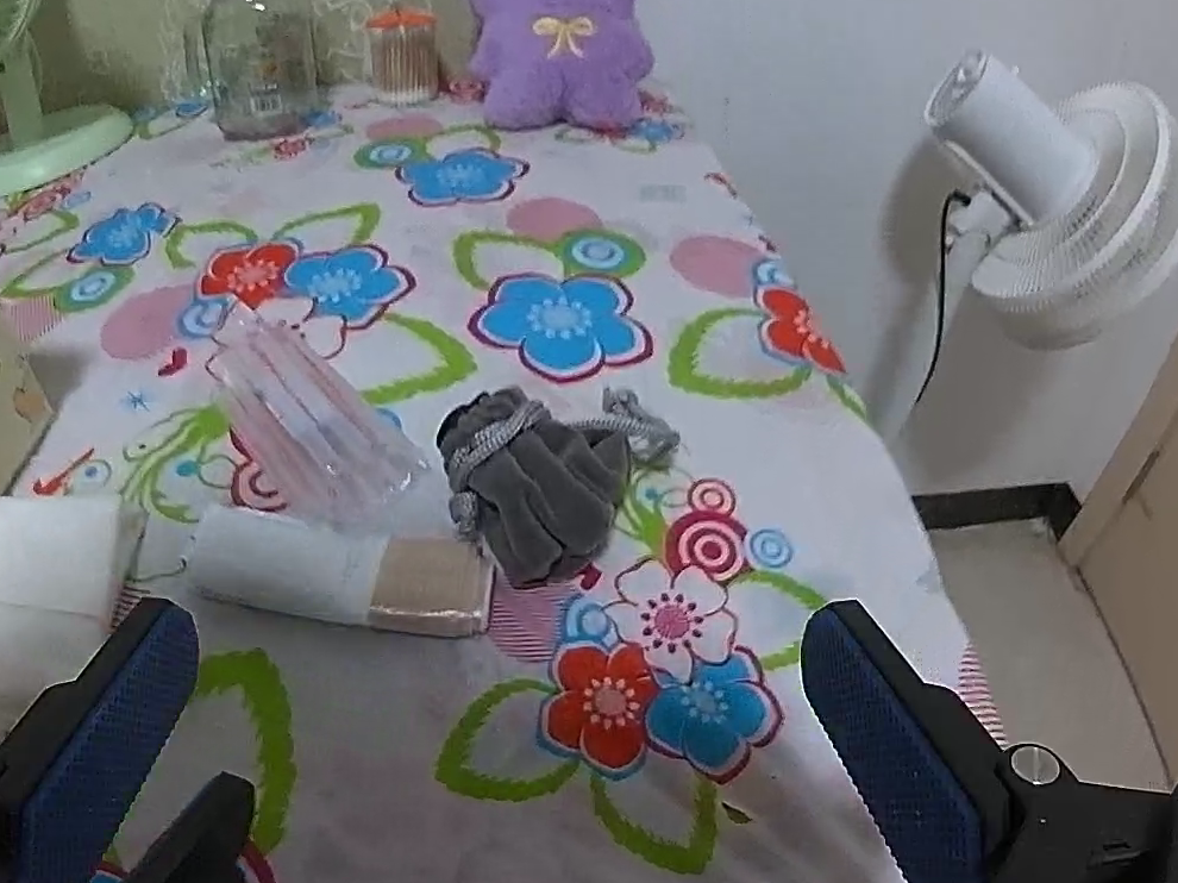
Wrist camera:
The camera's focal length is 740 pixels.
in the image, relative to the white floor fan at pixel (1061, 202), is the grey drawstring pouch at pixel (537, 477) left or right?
left

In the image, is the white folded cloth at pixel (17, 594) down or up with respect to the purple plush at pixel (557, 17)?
down

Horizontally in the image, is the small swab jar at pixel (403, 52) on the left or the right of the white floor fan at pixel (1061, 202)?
left

